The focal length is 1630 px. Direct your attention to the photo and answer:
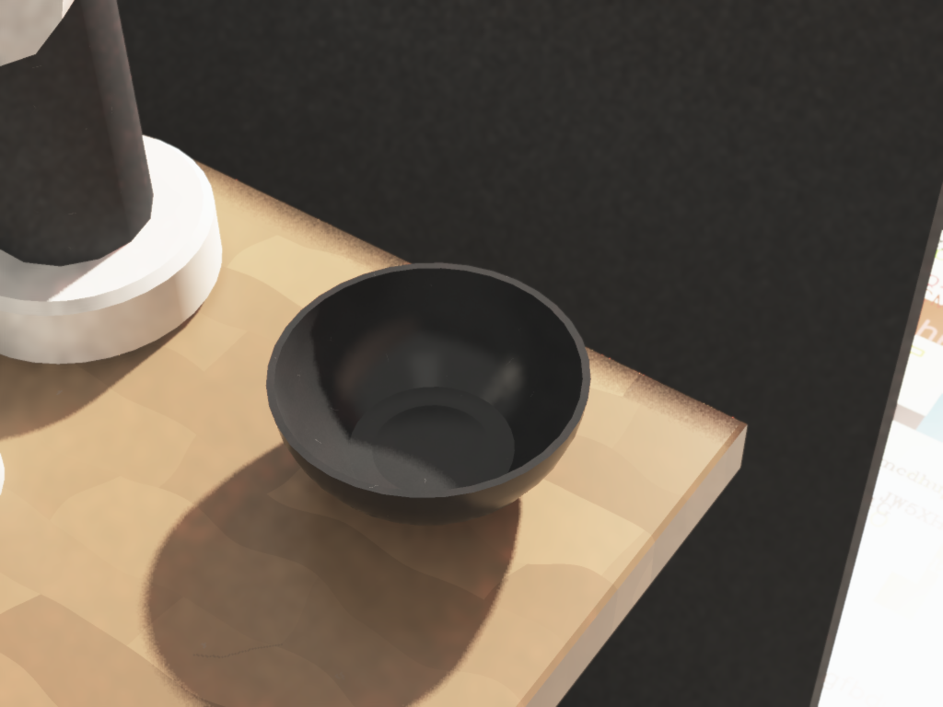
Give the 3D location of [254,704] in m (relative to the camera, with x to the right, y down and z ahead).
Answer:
(-0.073, 0.119, 0.552)

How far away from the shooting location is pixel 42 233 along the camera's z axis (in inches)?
25.31

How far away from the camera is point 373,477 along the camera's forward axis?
61.6 cm

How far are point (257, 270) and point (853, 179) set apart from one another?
26.9 centimetres

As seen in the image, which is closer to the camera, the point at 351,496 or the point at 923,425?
the point at 351,496

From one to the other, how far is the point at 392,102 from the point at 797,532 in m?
0.326

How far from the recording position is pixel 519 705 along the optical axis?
0.551 metres

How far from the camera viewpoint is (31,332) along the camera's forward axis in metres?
0.648

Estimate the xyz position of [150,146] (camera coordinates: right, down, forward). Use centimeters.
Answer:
(-13.9, -9.0, 70.8)

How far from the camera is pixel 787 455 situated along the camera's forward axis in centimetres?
87.3

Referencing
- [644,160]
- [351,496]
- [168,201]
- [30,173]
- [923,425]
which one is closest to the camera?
[351,496]

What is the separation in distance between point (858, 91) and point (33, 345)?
14.28 inches

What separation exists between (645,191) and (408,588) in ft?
1.002

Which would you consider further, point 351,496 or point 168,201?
point 168,201

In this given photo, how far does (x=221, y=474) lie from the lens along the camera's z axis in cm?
62.3

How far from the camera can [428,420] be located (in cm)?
63.6

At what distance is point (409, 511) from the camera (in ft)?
1.844

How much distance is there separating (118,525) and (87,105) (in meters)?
0.157

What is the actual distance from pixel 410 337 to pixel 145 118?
463 mm

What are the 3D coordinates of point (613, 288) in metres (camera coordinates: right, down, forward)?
(0.076, -0.035, 0.875)

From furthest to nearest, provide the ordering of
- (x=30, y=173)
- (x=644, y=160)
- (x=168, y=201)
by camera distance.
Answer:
(x=644, y=160) > (x=168, y=201) > (x=30, y=173)

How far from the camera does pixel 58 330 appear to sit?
2.122 feet

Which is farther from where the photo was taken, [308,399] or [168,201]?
[168,201]
